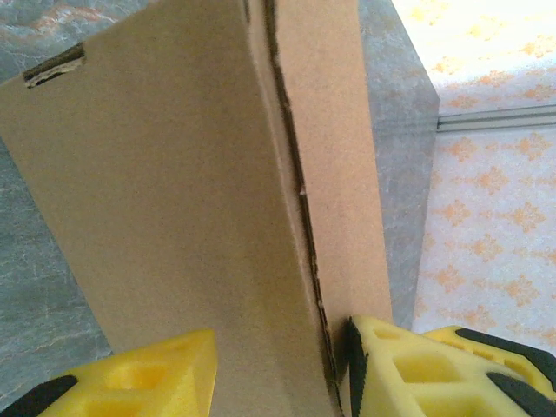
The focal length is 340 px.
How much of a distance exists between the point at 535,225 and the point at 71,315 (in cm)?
75.2

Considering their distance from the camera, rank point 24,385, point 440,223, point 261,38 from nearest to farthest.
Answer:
point 261,38 < point 24,385 < point 440,223

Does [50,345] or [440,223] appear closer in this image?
[50,345]

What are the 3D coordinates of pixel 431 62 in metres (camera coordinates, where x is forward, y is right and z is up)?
(0.580, 0.269, 0.250)

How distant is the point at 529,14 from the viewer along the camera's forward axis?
0.449 meters

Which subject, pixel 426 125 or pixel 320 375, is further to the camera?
pixel 426 125

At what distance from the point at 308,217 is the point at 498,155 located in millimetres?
777

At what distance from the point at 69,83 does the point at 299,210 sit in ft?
0.250

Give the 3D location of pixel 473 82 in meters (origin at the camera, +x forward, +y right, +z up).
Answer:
(0.617, 0.365, 0.230)

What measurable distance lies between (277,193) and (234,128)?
0.017 metres

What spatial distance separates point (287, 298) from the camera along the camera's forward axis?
84 mm

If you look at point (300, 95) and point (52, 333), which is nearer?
point (300, 95)

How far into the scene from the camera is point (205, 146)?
0.259 feet

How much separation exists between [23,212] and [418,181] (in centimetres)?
58.7

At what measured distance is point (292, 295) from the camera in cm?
8.3

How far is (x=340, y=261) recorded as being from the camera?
0.293ft

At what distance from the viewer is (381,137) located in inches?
18.20

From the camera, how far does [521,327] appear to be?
24.18 inches

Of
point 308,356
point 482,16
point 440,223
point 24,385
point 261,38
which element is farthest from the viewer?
point 440,223

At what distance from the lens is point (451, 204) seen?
28.78 inches

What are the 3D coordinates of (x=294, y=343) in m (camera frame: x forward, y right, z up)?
(0.091, 0.006, -0.036)

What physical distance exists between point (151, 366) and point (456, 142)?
828mm

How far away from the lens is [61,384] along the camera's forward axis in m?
0.062
